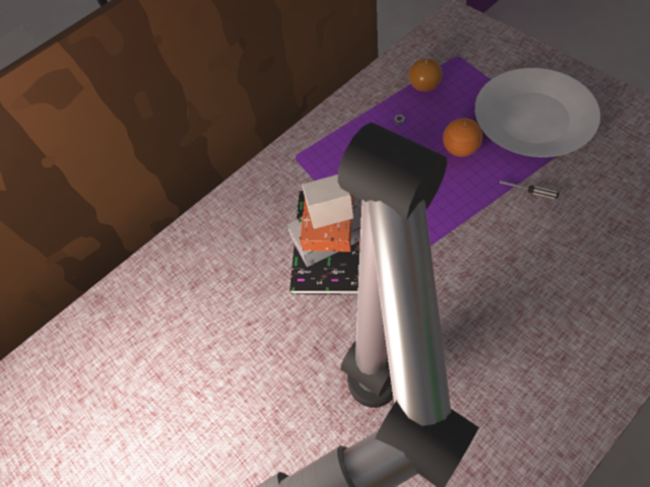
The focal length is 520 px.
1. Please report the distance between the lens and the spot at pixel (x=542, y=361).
82.0 cm
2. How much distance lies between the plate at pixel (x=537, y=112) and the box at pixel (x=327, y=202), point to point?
53.2 cm
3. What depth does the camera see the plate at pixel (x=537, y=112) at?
105.7 cm
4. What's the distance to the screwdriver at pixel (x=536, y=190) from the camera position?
95.6 cm
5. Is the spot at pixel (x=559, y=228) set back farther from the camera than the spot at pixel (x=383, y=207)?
Yes
